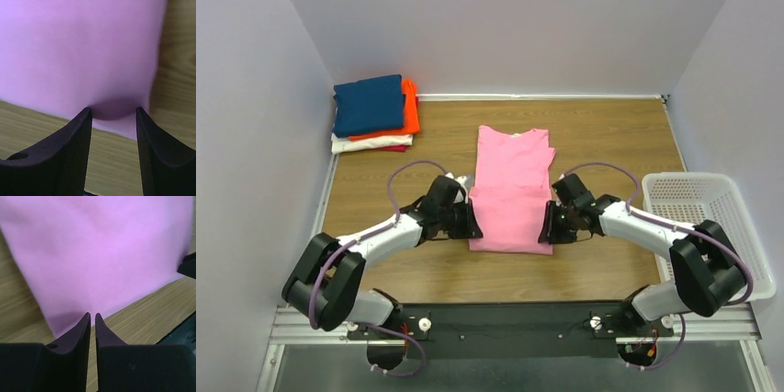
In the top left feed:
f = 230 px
From the wrist camera view, how far is the pink cloth near x=50, y=17 from the fingertips, in centimeters?

7.0 centimetres

